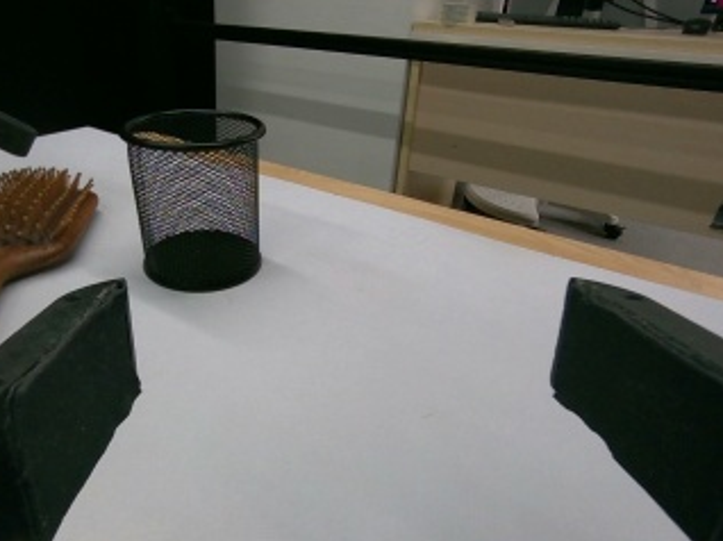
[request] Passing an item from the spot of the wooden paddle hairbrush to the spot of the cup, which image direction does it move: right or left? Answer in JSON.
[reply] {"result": "right"}
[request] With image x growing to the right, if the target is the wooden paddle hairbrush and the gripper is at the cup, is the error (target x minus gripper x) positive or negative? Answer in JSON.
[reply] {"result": "negative"}
